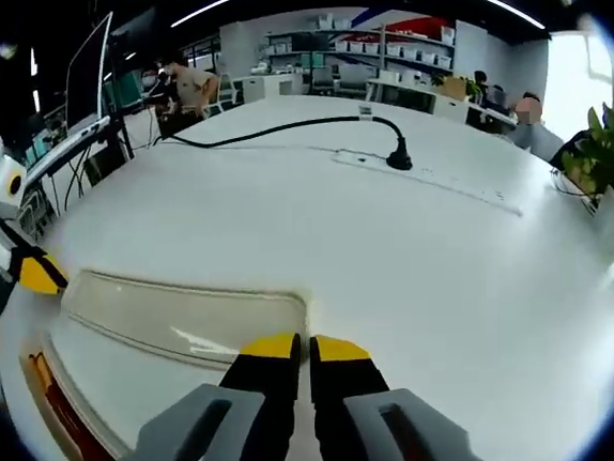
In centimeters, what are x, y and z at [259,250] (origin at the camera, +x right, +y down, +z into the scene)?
(-3.8, 1.6, 17.8)

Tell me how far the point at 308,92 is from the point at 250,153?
370.4 cm

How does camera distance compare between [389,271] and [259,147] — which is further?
[259,147]

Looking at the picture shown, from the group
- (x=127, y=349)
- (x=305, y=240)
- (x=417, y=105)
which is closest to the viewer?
(x=127, y=349)

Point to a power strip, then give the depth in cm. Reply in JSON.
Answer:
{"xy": [398, 159], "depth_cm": 28.1}

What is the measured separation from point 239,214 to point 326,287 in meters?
0.117

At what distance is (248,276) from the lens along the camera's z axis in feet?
0.519

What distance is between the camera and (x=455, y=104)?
5.784 feet

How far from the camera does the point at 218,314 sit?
13.3 centimetres

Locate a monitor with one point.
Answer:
(90, 74)

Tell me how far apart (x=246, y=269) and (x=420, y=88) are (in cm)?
274.8

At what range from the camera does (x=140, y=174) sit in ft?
1.042

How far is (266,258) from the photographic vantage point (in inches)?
6.78

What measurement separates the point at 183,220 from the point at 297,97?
0.768 meters

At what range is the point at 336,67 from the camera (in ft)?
12.665

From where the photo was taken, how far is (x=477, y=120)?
1963mm

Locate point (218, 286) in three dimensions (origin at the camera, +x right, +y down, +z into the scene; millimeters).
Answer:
(-63, 40, 150)

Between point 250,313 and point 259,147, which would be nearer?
point 250,313

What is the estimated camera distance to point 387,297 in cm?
14.3

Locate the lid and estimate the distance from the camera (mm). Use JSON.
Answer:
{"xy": [181, 314], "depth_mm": 131}

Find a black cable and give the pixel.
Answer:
(288, 126)
